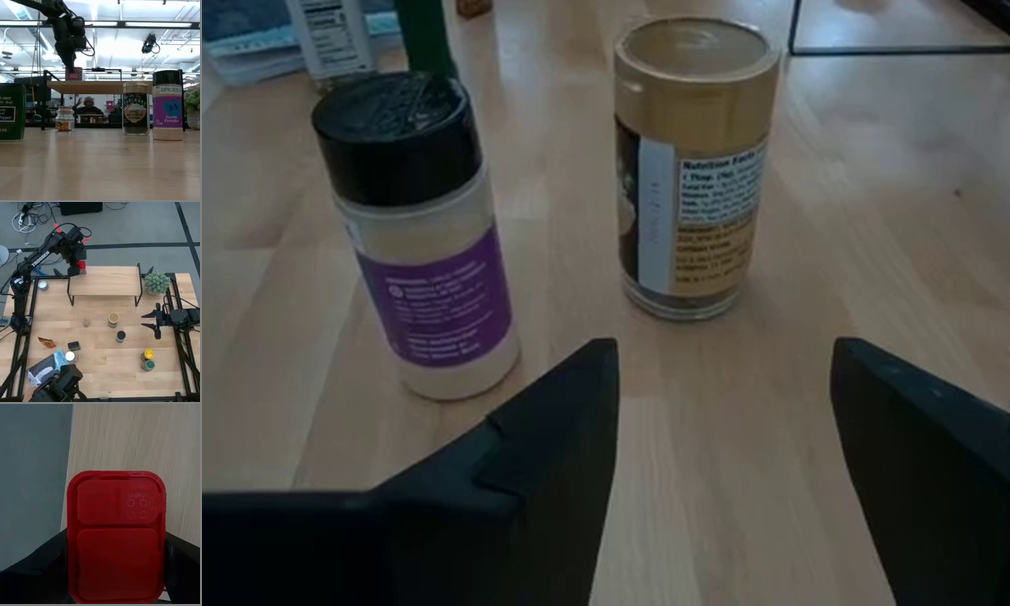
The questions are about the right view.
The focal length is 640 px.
Input: Does the tan cylindrical jar seen at (695,172) have a width larger than 3 centimeters?
Output: yes
Input: How much does the tan cylindrical jar seen at (695,172) measure along its longest side?
Output: approx. 12.2 centimeters
Input: What's the camera's distance to the white shaker seen at (421,235)?
Output: approx. 18.9 centimeters
Input: Estimate the distance between the camera and the tan cylindrical jar seen at (695,172).
Output: approx. 22.7 centimeters
